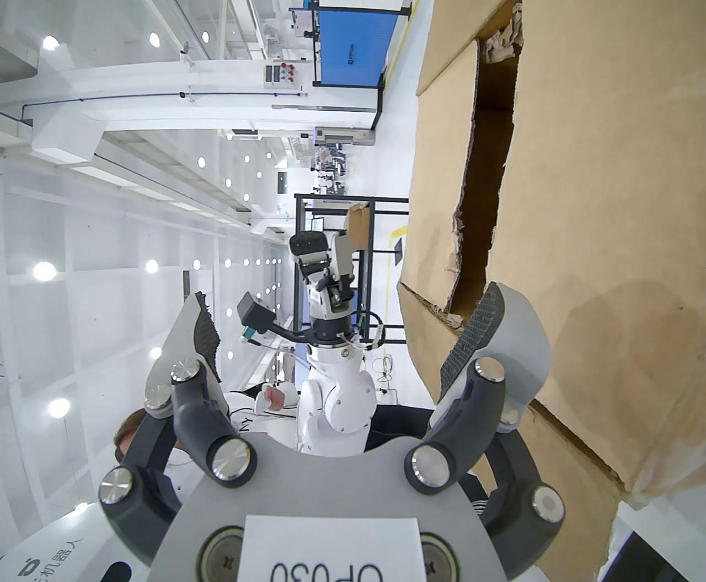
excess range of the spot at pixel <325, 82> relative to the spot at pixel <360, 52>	0.64 m
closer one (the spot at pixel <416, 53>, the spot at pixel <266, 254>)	The spot at pixel <416, 53>
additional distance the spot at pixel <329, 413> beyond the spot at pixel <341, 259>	0.05 m
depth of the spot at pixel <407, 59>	2.95 m
